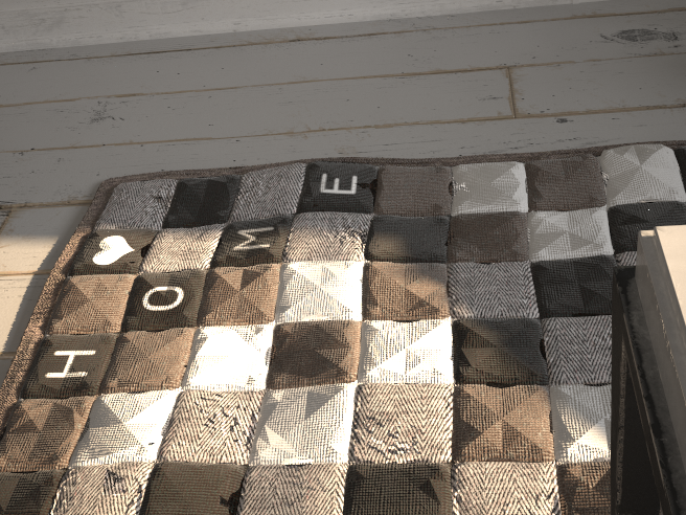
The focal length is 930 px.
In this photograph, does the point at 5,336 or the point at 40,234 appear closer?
the point at 5,336

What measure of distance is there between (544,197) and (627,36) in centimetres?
50

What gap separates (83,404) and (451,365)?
432 millimetres

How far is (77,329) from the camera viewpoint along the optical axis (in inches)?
47.2

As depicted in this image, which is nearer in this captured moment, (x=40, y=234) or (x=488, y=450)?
(x=488, y=450)

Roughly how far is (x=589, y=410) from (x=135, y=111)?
3.25 feet

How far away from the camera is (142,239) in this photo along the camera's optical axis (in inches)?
52.0

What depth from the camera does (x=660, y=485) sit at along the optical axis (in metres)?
0.43

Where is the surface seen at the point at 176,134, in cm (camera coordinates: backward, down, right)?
(-156, -21, -28)

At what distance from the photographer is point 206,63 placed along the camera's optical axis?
173 centimetres

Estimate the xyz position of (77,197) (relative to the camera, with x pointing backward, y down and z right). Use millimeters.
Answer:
(-1455, -95, -418)

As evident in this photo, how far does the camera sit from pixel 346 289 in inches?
46.7

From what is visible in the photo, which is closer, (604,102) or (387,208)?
(387,208)

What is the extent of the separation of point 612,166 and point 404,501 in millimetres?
607

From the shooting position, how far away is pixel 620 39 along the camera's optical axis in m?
1.60

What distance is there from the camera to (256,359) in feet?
3.70

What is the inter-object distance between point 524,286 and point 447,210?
188 millimetres

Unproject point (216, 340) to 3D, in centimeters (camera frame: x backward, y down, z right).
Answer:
(-115, 10, -16)

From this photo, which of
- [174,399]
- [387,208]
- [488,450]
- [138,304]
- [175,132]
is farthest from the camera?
[175,132]

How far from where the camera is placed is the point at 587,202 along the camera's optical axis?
1265mm

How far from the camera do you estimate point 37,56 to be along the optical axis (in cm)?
185

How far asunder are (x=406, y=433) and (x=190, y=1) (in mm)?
1106

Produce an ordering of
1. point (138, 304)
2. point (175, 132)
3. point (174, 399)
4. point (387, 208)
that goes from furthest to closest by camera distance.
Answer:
point (175, 132)
point (387, 208)
point (138, 304)
point (174, 399)
